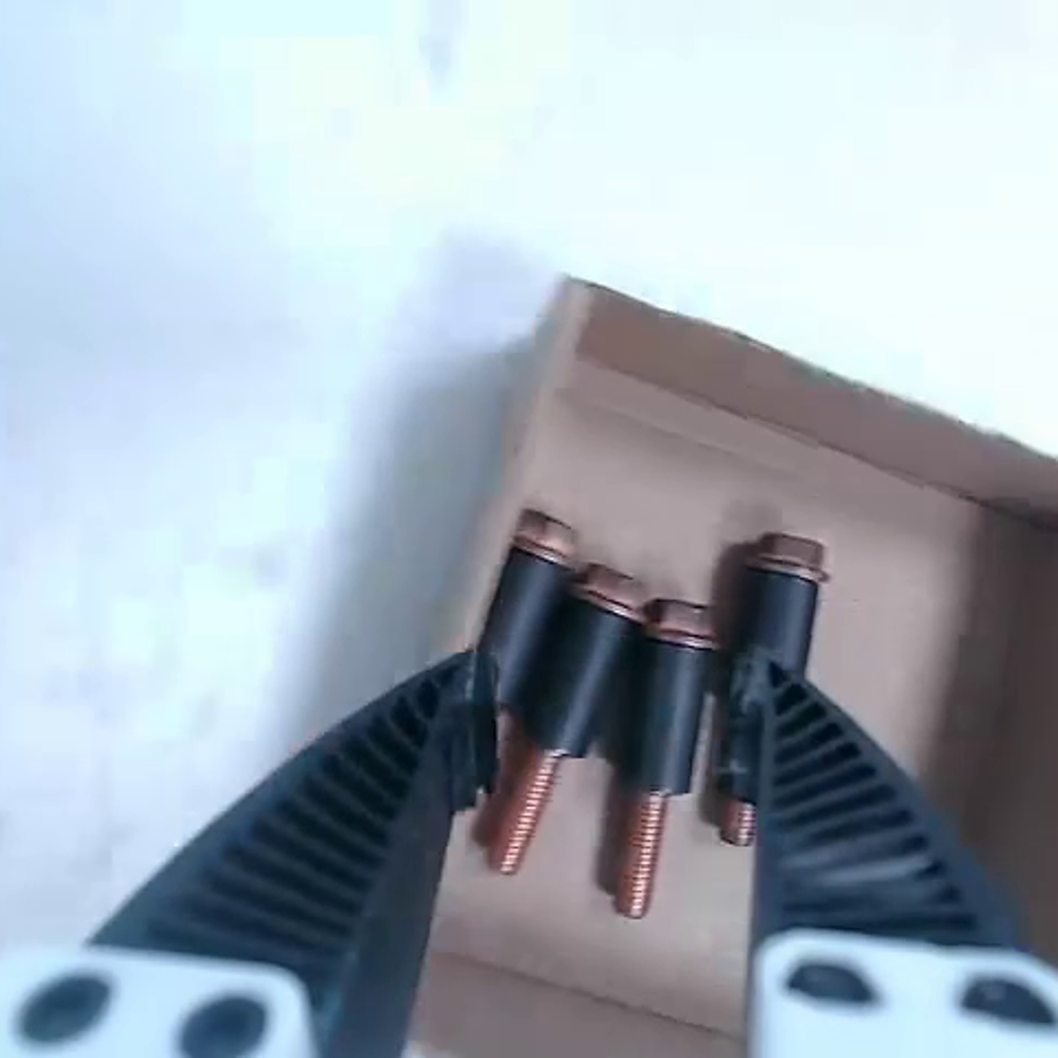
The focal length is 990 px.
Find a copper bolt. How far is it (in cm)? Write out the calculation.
Position in the image: (532, 781)
Opposite edges: (503, 873), (538, 748)
Size in pixels = sqrt((538 - 503)^2 + (873 - 748)^2) = 130 px
True size: about 3.2 cm
Distance from the camera = focal length * true size / size in pixels = 990 * 3.2 / 130 = 24.4 cm
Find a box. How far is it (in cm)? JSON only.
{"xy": [1008, 605], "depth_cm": 27.1}
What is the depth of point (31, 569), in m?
0.23
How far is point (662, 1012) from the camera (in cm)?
25.4
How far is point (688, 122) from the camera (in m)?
0.26
